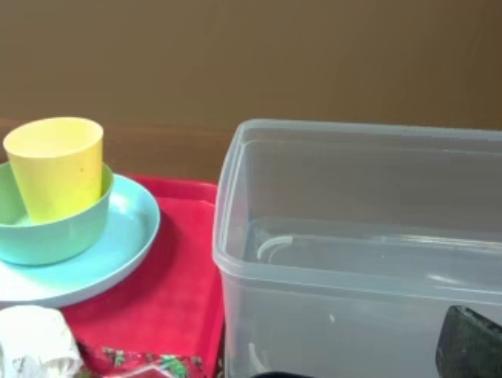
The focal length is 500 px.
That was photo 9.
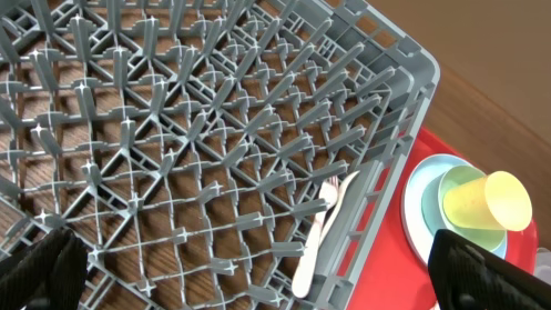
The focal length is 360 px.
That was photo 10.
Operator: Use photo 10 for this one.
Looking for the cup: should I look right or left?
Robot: Right.
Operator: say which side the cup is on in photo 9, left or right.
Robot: Left.
